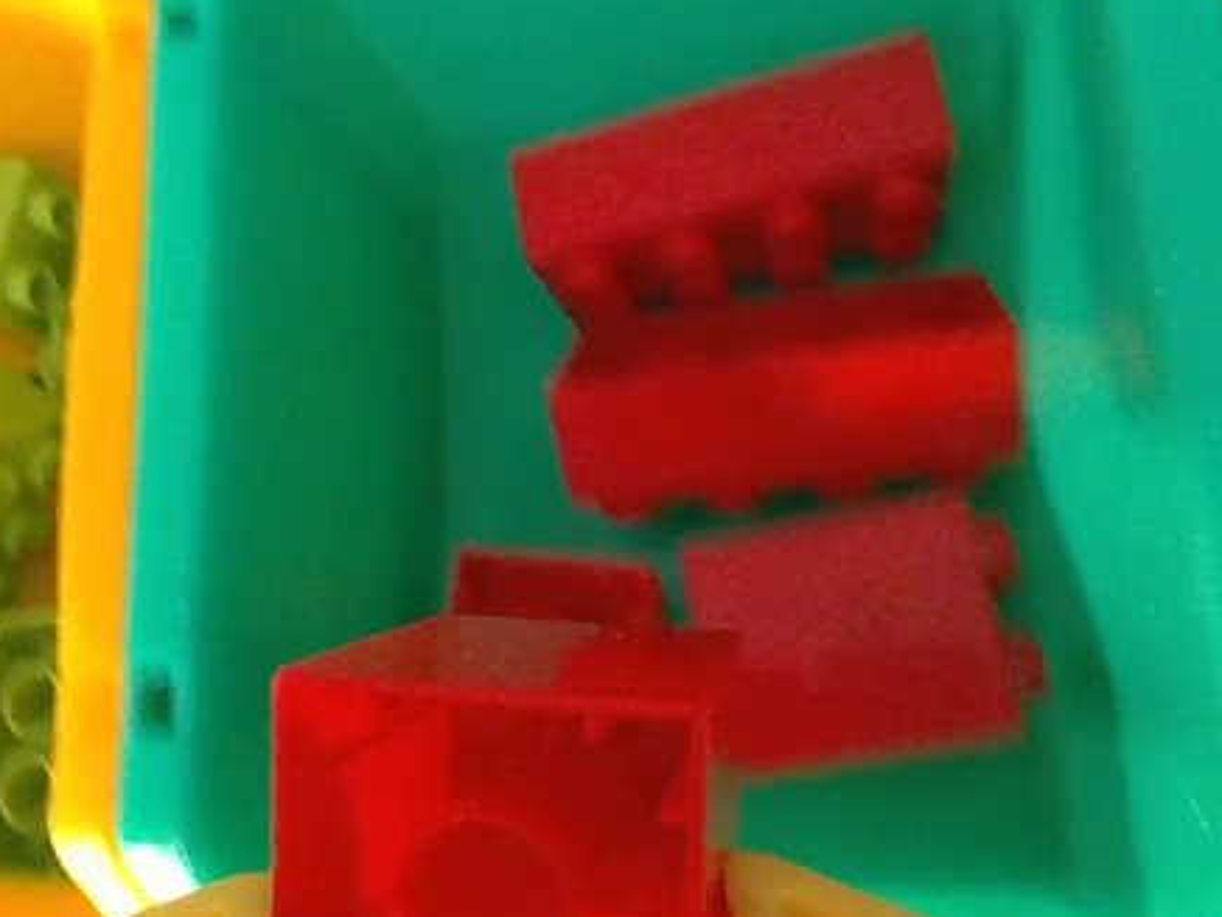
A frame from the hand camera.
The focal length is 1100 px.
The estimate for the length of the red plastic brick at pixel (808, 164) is 6.3 cm.
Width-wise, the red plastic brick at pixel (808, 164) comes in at 3.0 cm.
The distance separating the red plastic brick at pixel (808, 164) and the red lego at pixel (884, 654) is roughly 7.1 cm.
